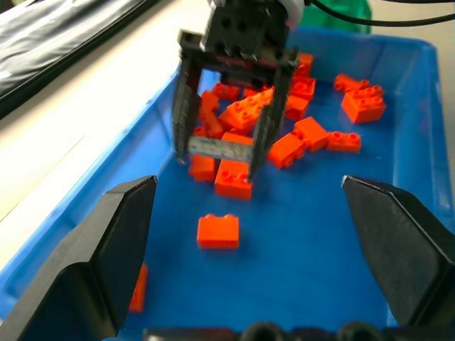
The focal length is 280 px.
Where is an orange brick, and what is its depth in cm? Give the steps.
Location: (218, 232)
Opposite edges: (197, 231), (239, 231)
Size in the image = 239 − 197 = 42 px
True size ≈ 3.0 cm
Depth = focal length × true size / size in the image = 280 × 3.0 / 42 = 20.0 cm
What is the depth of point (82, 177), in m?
0.19
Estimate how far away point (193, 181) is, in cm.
24.6
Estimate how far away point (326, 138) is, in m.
0.26
